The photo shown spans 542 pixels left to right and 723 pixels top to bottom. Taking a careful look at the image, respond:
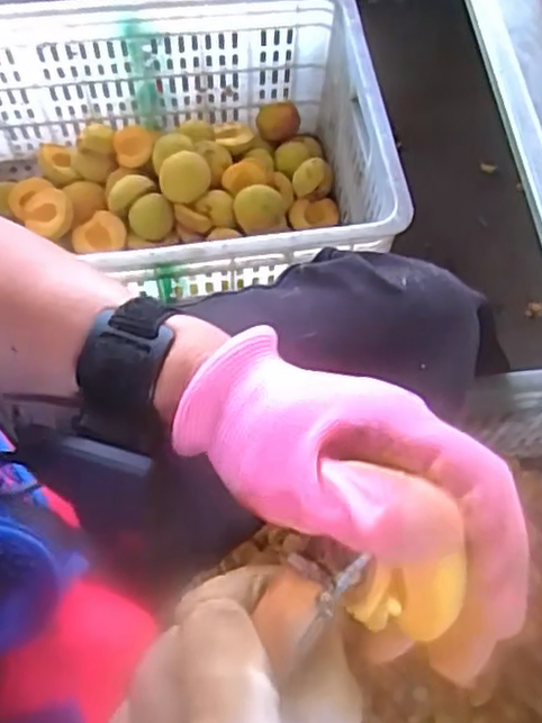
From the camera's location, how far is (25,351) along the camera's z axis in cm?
33.5

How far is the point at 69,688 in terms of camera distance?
0.367 metres

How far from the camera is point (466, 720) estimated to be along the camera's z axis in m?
0.777

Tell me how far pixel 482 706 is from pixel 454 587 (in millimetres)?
601

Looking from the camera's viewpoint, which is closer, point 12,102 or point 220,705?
point 220,705

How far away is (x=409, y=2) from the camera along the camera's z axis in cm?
121.7

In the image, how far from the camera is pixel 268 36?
91.5cm

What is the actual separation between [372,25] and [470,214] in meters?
0.393

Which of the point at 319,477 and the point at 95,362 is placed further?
the point at 95,362

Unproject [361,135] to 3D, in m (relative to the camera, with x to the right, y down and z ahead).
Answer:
(0.112, -0.281, 0.898)

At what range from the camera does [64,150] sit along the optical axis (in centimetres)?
105.8

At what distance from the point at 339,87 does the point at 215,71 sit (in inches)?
6.67

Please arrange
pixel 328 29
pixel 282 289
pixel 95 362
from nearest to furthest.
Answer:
pixel 95 362, pixel 282 289, pixel 328 29

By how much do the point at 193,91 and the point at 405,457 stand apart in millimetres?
857

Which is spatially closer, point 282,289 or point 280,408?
point 280,408

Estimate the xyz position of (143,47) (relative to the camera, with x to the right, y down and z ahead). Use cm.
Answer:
(-16.3, -39.9, 90.8)

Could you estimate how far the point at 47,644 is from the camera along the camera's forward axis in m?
0.359

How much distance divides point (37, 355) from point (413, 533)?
0.183m

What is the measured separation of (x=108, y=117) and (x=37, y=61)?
13.9 cm

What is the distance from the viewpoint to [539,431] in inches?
32.37

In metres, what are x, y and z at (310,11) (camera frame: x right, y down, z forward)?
(0.050, -0.437, 0.884)

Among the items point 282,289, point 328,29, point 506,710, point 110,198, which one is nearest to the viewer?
point 282,289

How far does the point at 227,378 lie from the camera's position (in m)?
0.306
